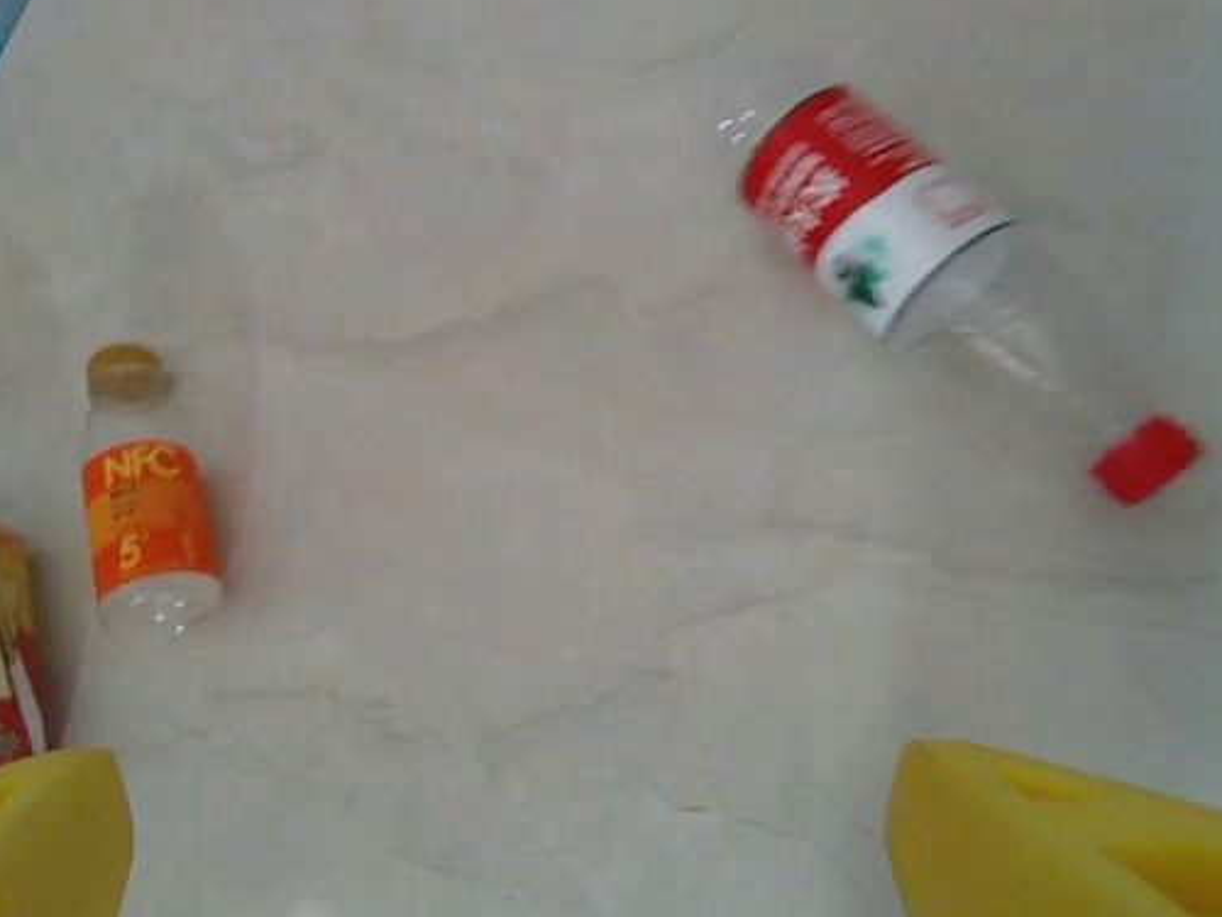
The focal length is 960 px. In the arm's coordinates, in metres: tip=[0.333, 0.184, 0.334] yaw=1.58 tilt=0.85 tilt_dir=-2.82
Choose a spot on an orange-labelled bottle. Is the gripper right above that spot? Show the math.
Orange-labelled bottle: at (147, 517)
Going straight down, the gripper lands at: (777, 775)
Offset right in the picture ≈ -0.276 m
Offset up in the picture ≈ 0.119 m
Picture right, in the arm's axes = (cos(yaw), sin(yaw)) = (cos(1.58), sin(1.58)) = (-0.009, 1.000)
Picture up, in the arm's axes = (-sin(yaw), cos(yaw)) = (-1.000, -0.009)
Move = offset right × picture right + offset up × picture up = -0.276 × (-0.009, 1.000) + 0.119 × (-1.000, -0.009) = (-0.117, -0.277) m
New position = tip + move = (0.333, 0.184) + (-0.117, -0.277) = (0.216, -0.093) m
Distance to move = √((-0.117)² + (-0.277)²) = 0.301 m
Lined up (within 0.02 m)? 0.301 ≥ 0.02, so no
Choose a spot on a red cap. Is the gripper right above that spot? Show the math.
Red cap: at (1145, 460)
Going straight down, the gripper lands at: (777, 775)
Offset right in the picture ≈ 0.135 m
Offset up in the picture ≈ 0.099 m
Picture right, in the arm's axes = (cos(yaw), sin(yaw)) = (cos(1.58), sin(1.58)) = (-0.009, 1.000)
Picture up, in the arm's axes = (-sin(yaw), cos(yaw)) = (-1.000, -0.009)
Move = offset right × picture right + offset up × picture up = 0.135 × (-0.009, 1.000) + 0.099 × (-1.000, -0.009) = (-0.100, 0.134) m
New position = tip + move = (0.333, 0.184) + (-0.100, 0.134) = (0.233, 0.318) m
Distance to move = √((-0.100)² + 0.134²) = 0.167 m
Lined up (within 0.02 m)? 0.167 ≥ 0.02, so no
